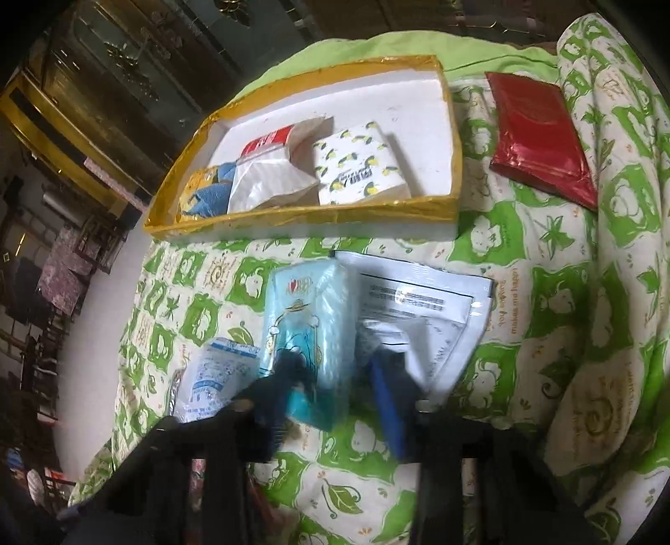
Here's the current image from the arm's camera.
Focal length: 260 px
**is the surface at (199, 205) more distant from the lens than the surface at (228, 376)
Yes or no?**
yes

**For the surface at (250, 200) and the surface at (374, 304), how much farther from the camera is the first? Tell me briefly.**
The front-to-back separation from the surface at (374, 304) back to the surface at (250, 200) is 0.032 m.

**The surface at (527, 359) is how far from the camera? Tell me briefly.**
Along the camera's viewing axis, the surface at (527, 359) is 0.092 m out.

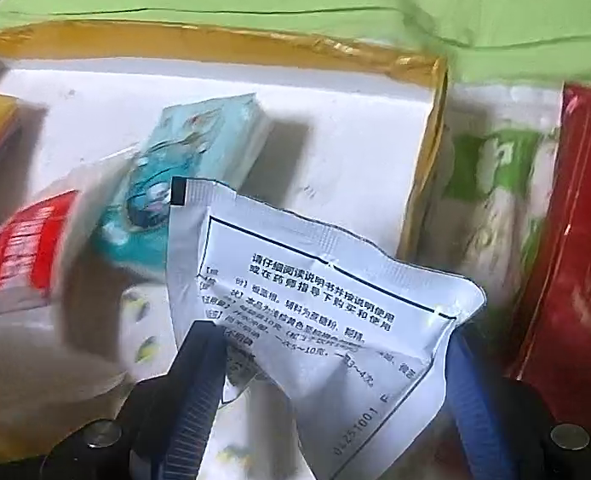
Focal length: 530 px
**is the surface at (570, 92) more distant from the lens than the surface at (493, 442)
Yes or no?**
yes

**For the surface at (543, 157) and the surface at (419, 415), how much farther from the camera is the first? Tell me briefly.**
The front-to-back separation from the surface at (419, 415) back to the surface at (543, 157) is 0.083 m.

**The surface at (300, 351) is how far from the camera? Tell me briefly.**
Along the camera's viewing axis, the surface at (300, 351) is 0.128 m out.

